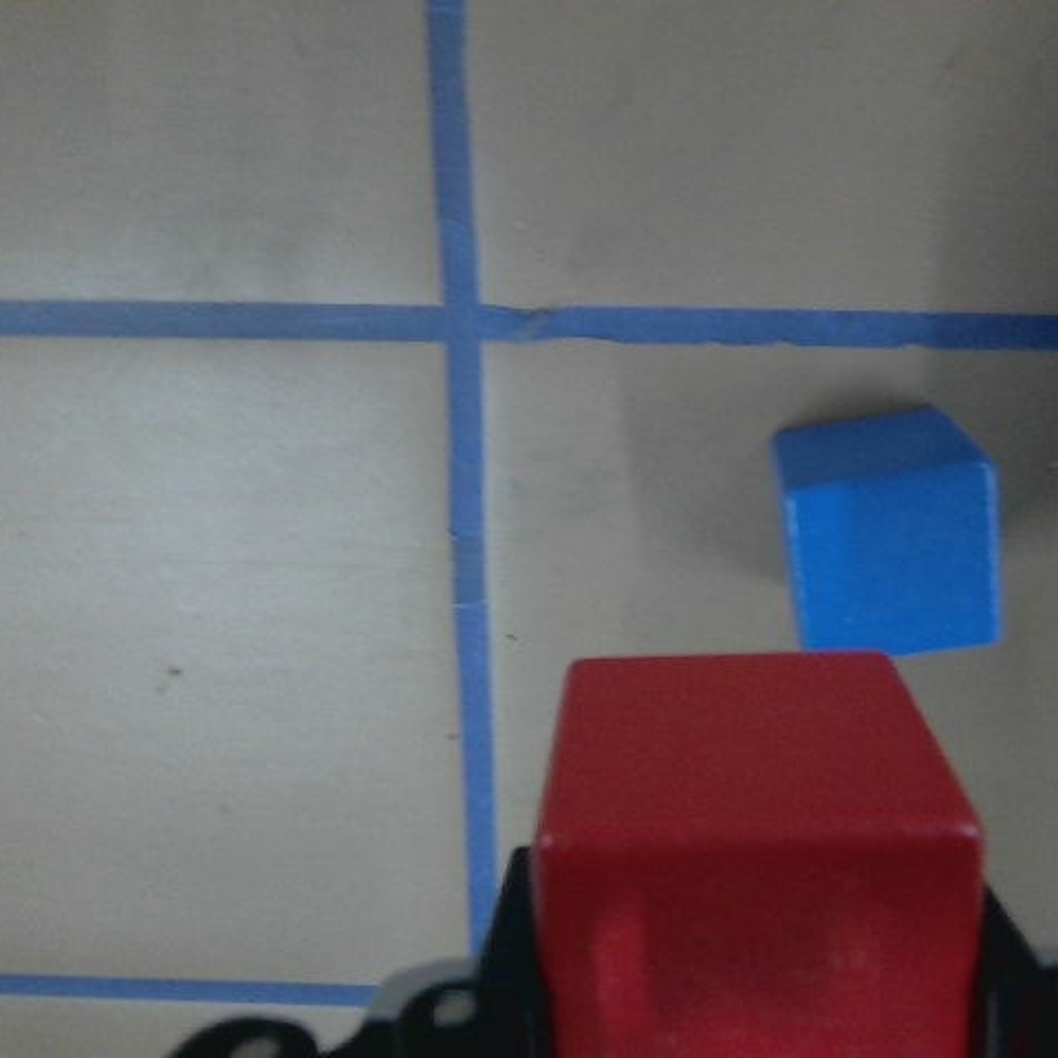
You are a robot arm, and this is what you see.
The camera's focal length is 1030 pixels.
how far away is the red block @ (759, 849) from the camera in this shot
11.2 cm.
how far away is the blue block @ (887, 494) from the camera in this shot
24.1 cm.
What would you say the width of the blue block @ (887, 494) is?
4.9 cm.
